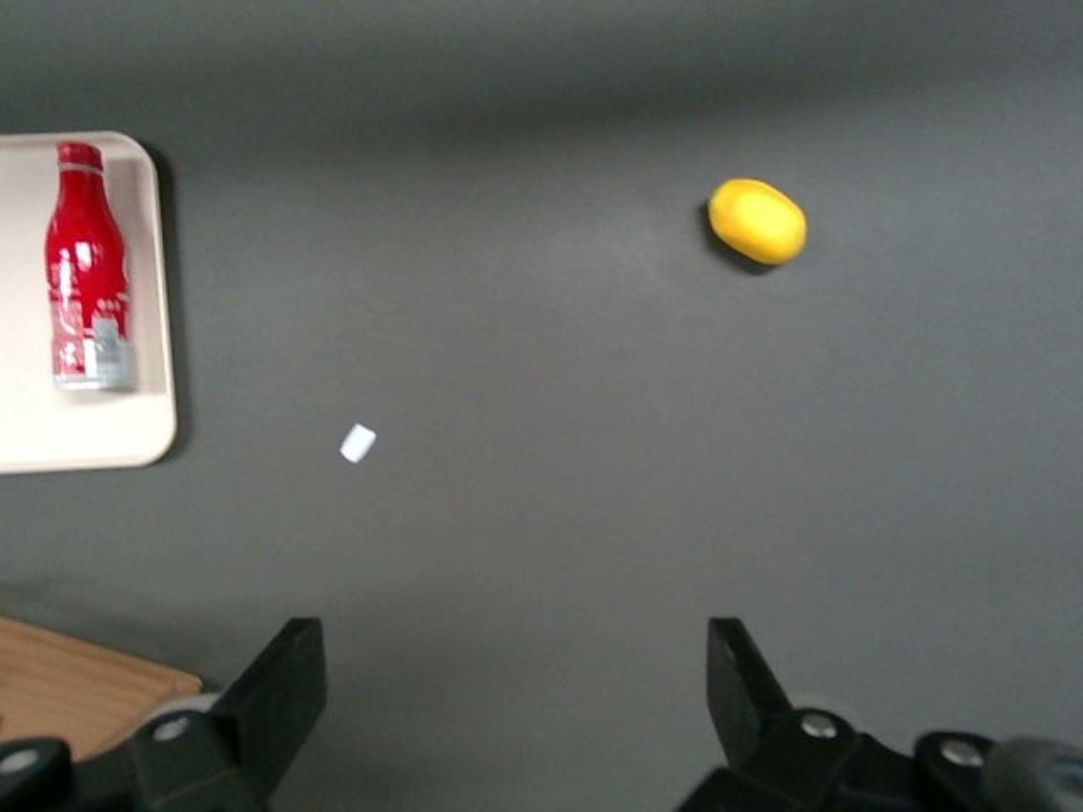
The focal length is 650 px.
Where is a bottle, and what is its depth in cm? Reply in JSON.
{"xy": [85, 244], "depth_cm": 48.0}
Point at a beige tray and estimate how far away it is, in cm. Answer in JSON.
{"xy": [54, 430], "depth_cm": 52.4}
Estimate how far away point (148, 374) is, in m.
0.524
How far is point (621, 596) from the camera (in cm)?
54.7
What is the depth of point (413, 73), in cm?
52.8
